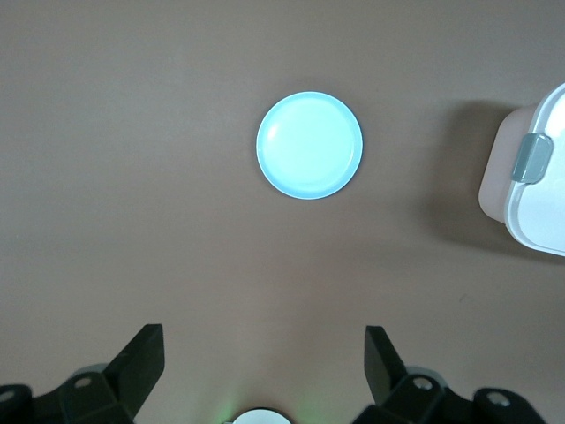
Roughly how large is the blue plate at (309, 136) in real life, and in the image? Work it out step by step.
True span ~ 18.6 cm
Edges: (309, 92), (309, 199)
Span in pixels = 199 - 92 = 107 px
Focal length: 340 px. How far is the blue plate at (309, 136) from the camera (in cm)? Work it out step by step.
Depth = focal length * true span / span in pixels = 340 * 18.6 / 107 = 59.1 cm
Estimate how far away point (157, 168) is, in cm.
63.8
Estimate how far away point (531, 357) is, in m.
0.67
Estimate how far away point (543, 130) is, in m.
0.45
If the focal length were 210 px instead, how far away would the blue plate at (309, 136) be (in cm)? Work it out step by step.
Depth = focal length * true span / span in pixels = 210 * 18.6 / 107 = 36.5 cm
